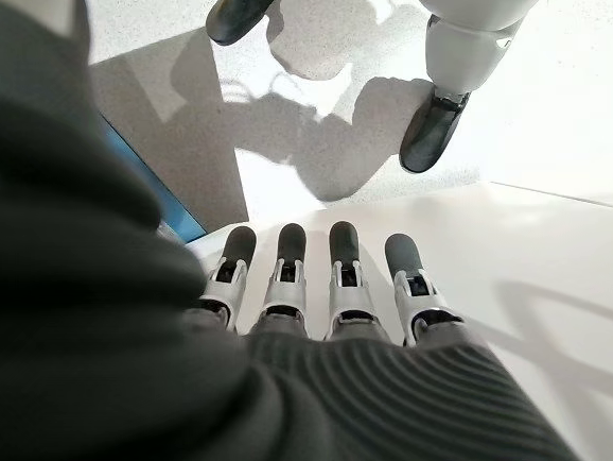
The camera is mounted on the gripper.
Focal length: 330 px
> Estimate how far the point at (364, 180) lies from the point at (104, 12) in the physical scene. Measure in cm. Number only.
49
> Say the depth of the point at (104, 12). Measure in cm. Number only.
51
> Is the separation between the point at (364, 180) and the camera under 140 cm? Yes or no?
yes
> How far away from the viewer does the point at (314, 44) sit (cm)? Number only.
52
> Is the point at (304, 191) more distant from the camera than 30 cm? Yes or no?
yes
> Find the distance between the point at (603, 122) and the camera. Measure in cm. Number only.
51
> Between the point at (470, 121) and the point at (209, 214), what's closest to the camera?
point at (470, 121)
